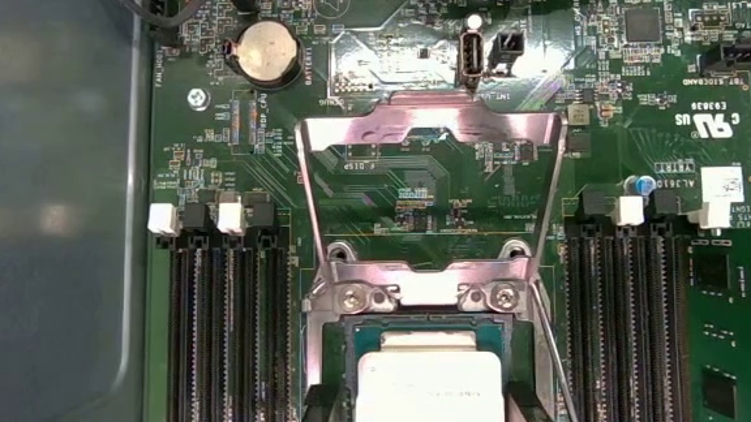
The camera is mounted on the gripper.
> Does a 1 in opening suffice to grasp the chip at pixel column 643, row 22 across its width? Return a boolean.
True
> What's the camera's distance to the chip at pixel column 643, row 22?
The distance from the camera to the chip at pixel column 643, row 22 is 6.6 in.
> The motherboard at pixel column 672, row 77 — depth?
From the viewpoint of this photo, the motherboard at pixel column 672, row 77 is 6.6 in away.
